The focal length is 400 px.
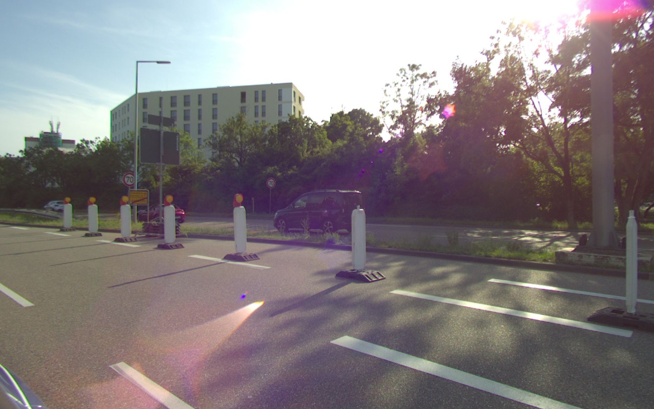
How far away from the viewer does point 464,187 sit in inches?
1073

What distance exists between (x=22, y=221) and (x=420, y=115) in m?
31.3

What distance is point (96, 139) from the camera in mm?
58227

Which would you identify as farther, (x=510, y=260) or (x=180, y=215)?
(x=180, y=215)

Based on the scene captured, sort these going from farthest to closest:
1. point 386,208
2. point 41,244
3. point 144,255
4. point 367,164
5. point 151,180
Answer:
point 151,180, point 367,164, point 386,208, point 41,244, point 144,255

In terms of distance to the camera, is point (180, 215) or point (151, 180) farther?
point (151, 180)

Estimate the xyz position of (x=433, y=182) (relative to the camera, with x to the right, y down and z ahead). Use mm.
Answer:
(7084, -1442, 26443)

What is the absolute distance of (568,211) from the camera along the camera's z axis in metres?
25.0

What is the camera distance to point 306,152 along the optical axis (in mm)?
39264

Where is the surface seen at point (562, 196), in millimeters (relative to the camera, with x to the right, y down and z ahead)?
(15225, -535, 25638)

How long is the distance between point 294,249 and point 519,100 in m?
17.4

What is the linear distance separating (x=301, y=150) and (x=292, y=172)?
11.6ft

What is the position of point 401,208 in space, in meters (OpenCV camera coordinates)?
(5.24, 0.28, 27.99)

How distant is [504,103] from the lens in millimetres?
24406

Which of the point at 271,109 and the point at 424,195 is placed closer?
the point at 424,195

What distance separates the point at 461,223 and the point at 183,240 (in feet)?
48.5

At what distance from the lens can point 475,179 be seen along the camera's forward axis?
88.4 feet

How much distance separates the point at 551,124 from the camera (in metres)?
25.5

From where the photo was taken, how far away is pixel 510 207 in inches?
982

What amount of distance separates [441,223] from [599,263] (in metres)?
14.4

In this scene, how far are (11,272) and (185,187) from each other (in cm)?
3536

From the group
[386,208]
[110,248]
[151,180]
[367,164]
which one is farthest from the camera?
[151,180]

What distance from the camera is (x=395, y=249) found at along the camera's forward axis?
977 cm
